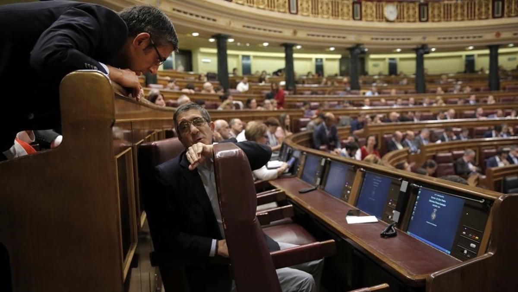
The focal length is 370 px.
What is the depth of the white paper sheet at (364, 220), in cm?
150.9
